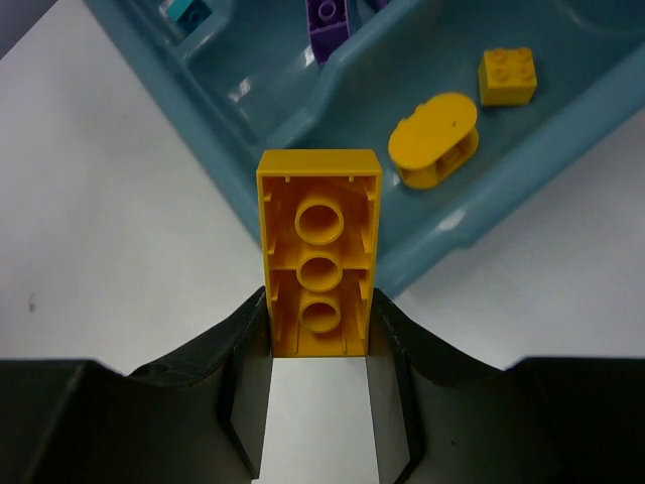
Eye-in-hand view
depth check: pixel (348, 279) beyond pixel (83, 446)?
yes
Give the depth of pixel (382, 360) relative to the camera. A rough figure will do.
around 10 centimeters
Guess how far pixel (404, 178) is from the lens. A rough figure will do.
around 28 centimeters
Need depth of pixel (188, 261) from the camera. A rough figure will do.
around 34 centimeters
